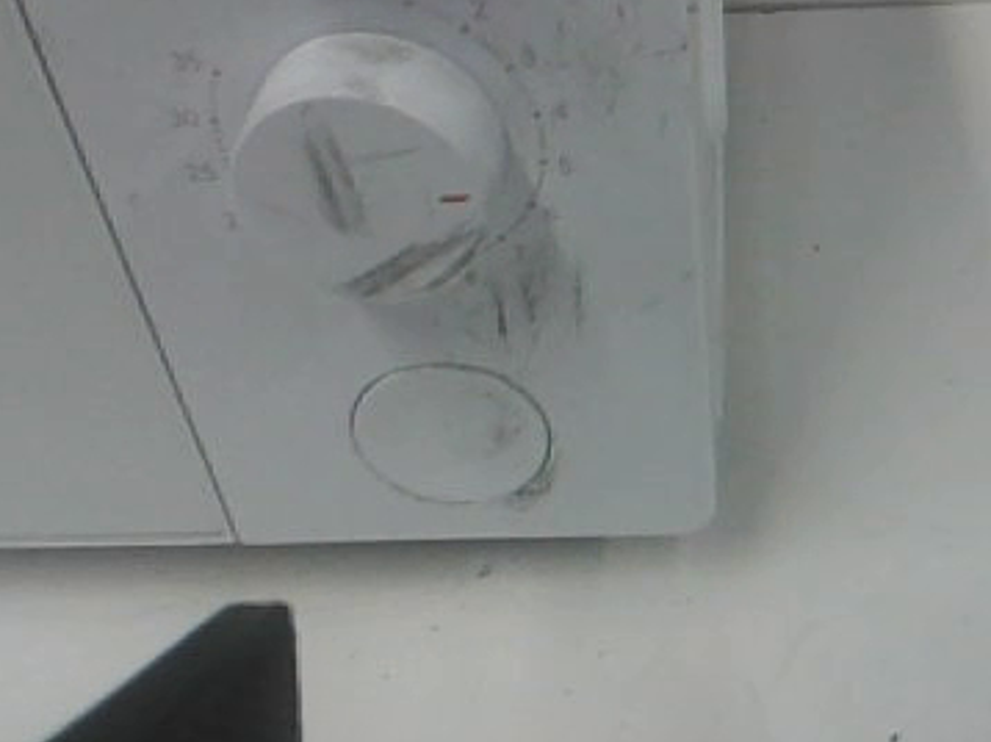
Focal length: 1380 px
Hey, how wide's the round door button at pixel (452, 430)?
Around 3.5 cm
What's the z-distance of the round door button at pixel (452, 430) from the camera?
Around 24.4 cm
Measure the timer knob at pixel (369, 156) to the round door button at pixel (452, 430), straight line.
Around 7.0 cm
